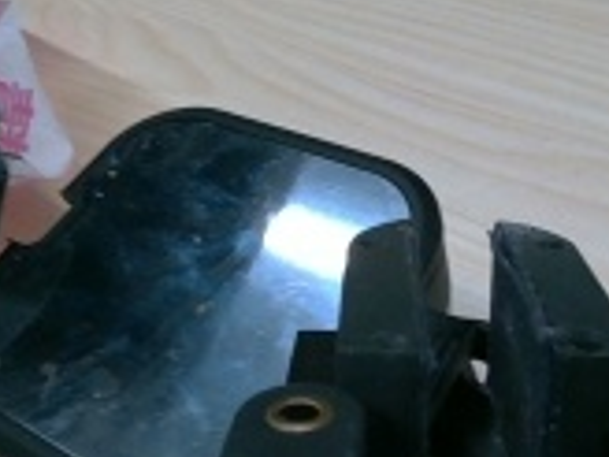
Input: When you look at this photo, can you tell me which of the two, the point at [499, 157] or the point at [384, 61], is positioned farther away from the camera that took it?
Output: The point at [384, 61] is further.
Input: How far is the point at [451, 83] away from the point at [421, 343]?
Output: Around 21.8 centimeters.
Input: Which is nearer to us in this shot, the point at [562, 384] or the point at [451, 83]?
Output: The nearer one is the point at [562, 384].
